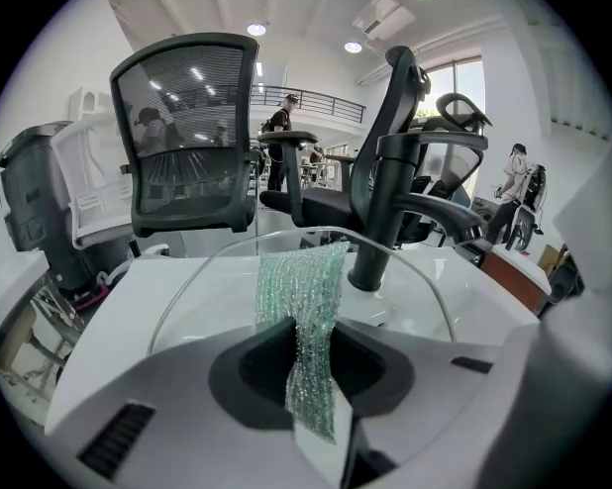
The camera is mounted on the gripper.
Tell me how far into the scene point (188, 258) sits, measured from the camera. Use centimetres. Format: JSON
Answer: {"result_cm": 17.8}
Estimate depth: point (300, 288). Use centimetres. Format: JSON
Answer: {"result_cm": 9.8}
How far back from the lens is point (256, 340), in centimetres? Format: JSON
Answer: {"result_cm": 6.8}
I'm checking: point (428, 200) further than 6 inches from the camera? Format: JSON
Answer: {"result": false}
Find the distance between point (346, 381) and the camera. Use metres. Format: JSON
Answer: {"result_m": 0.072}
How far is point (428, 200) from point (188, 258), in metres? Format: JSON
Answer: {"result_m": 0.278}
